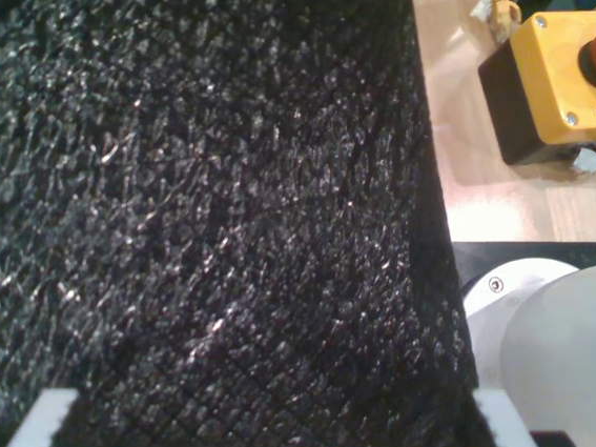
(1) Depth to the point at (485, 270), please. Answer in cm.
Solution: 35.8cm
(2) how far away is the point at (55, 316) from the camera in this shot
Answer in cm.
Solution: 20.7cm
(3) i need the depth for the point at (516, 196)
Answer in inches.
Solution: 15.1in
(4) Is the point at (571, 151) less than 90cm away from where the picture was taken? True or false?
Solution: true
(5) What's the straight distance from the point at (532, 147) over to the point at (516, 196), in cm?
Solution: 3.2cm
